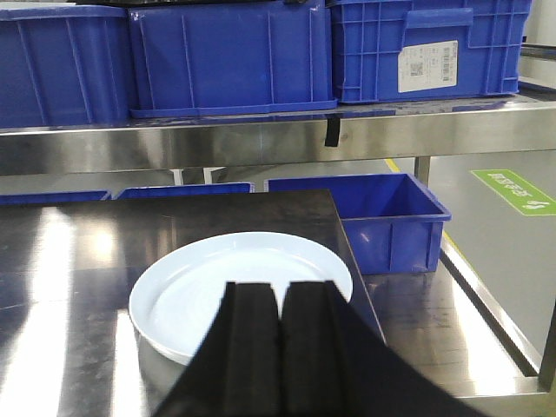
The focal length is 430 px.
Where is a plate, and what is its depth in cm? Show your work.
Location: (176, 295)
Edges: (134, 324), (328, 249)
Apparent size = sqrt((328 - 134)**2 + (324 - 249)**2) = 208 px
Real size ~ 18.5 cm
Distance = focal length * real size / apparent size = 430 * 18.5 / 208 = 38.2 cm
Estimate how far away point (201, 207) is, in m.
0.584
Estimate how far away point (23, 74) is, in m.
0.626
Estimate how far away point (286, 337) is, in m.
0.093
